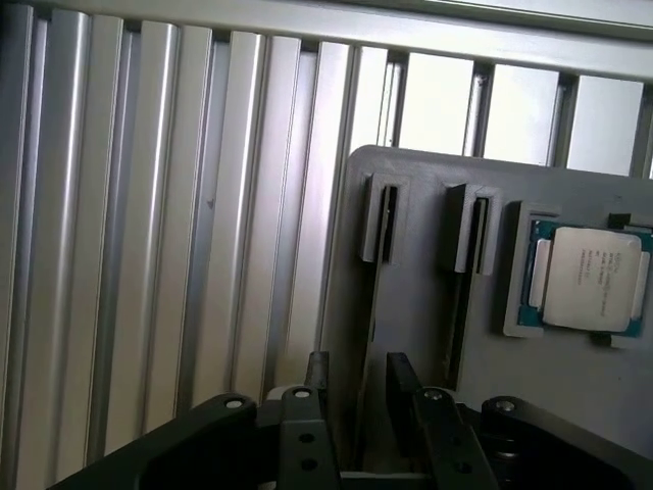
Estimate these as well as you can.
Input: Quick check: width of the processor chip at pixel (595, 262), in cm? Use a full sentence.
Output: Measured across, the processor chip at pixel (595, 262) comes to 3.8 cm.
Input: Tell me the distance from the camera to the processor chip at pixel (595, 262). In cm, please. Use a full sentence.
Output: The processor chip at pixel (595, 262) is at a depth of 16.6 cm.
